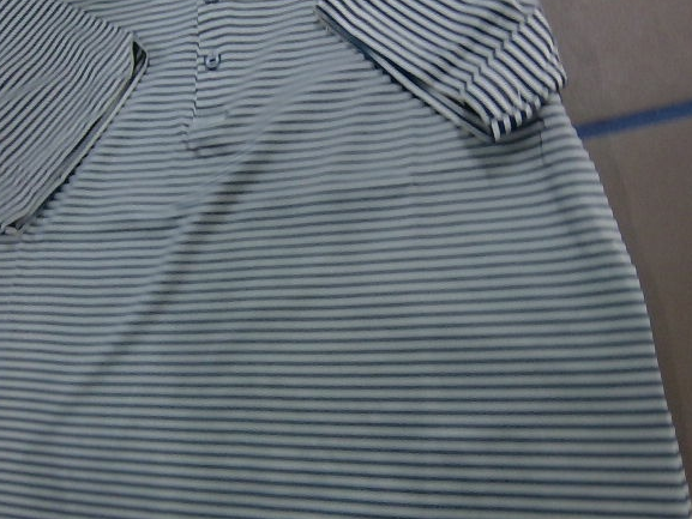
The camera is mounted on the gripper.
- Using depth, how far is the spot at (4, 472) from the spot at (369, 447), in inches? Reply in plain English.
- The straight-line distance between the spot at (4, 472) and the spot at (369, 447) is 9.0 inches.
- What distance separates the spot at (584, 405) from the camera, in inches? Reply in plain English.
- From the viewpoint of this photo, the spot at (584, 405) is 10.1 inches away.
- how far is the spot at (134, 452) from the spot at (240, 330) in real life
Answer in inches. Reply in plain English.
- Between the spot at (240, 330) and the spot at (134, 452), the distance is 3.6 inches.
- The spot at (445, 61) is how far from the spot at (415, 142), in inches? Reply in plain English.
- The estimated distance from the spot at (445, 61) to the spot at (415, 142) is 2.0 inches.
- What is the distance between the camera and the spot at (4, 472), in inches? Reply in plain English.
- In camera coordinates, the spot at (4, 472) has a depth of 13.2 inches.
